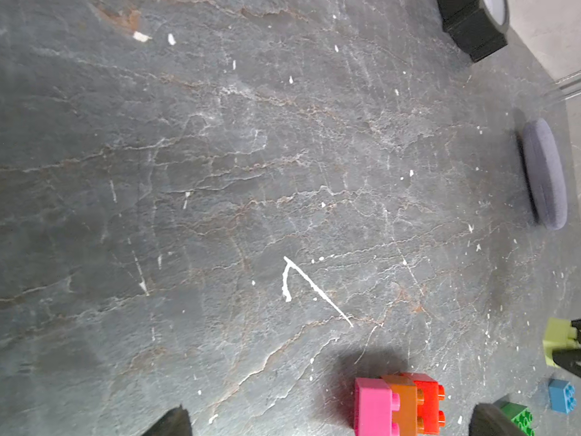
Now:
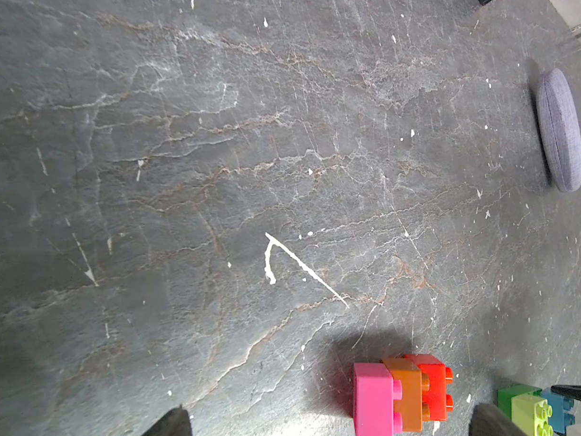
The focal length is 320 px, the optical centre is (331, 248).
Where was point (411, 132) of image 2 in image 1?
[410, 172]
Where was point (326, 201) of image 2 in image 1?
[335, 231]
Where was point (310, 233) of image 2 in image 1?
[321, 258]
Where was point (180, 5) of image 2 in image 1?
[225, 67]
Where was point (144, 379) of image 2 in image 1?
[179, 378]
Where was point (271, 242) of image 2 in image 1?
[289, 264]
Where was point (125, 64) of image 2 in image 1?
[180, 114]
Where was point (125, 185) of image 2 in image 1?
[174, 212]
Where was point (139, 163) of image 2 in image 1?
[186, 194]
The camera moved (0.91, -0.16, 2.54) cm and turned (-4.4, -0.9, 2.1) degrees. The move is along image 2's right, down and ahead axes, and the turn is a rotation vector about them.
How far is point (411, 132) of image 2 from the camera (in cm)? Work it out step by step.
In image 1: (410, 172)
Lens distortion: small, but non-square pixels can throw off triangulation
Depth by eye ≈ 25.5 cm
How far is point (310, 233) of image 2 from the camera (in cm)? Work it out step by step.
In image 1: (321, 258)
Lens distortion: small
With the camera's turn undone = (321, 258) rotated by (4.4, 0.9, -2.1) degrees = (326, 234)
Parallax in x = 326 - 310 = 16 px
Pixels from centre = 326 - 331 = -5 px
Depth = (focal length × move right - pixels from centre × move ahead) / parallax = (320 × 0.91 - (-5) × 2.54) / 16 = (291.2 - (-12.7)) / 16 = 303.9 / 16 = 19.0 cm
